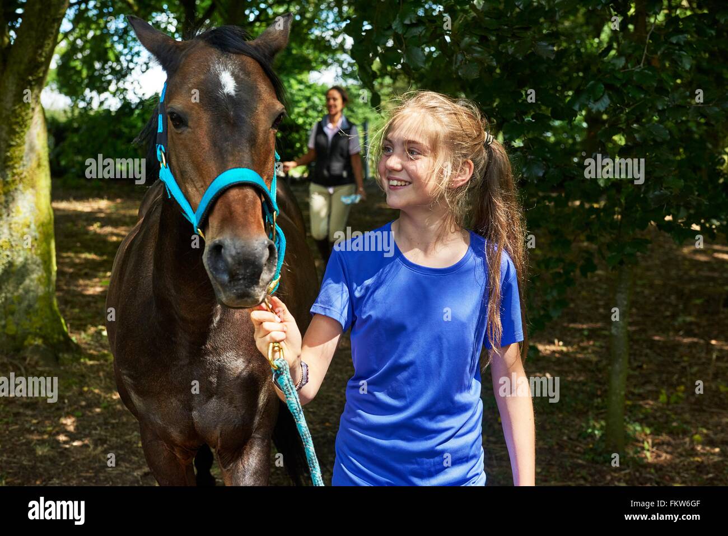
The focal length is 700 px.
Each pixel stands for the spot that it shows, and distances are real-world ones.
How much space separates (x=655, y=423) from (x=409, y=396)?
4.23m

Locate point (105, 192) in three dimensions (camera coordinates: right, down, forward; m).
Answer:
(-6.75, -1.97, 18.17)

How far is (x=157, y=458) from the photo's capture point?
3039 mm

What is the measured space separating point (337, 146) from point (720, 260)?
7485mm

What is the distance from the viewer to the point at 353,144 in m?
8.09

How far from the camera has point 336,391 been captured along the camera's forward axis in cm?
625

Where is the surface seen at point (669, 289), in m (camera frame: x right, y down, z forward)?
(4.30, 0.30, 9.80)

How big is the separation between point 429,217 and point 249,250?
1.91 ft

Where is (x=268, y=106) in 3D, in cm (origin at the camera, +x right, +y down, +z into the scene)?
(-30, -51, 219)

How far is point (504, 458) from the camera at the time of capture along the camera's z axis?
490 cm

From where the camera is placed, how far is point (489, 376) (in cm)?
569

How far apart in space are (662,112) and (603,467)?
2.52m

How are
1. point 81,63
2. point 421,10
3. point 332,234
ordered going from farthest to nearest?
1. point 81,63
2. point 332,234
3. point 421,10

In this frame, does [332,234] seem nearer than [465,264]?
No

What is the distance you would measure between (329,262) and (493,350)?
0.56m

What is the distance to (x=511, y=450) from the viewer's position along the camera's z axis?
2.09 meters

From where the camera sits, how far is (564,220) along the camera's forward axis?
4.47 m

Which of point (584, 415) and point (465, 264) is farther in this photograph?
point (584, 415)

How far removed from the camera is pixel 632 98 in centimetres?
340

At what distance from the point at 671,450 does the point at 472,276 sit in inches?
148

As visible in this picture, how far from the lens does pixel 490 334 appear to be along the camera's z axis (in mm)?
2053

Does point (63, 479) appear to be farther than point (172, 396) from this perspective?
Yes

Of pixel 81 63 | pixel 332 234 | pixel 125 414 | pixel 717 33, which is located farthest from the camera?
pixel 81 63
